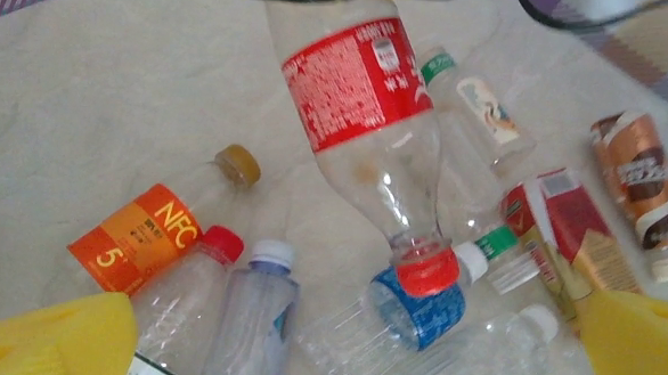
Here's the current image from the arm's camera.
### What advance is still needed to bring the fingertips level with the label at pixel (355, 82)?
Approx. 0.112 m

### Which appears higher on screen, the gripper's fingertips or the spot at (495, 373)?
The gripper's fingertips

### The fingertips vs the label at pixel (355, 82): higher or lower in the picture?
Lower

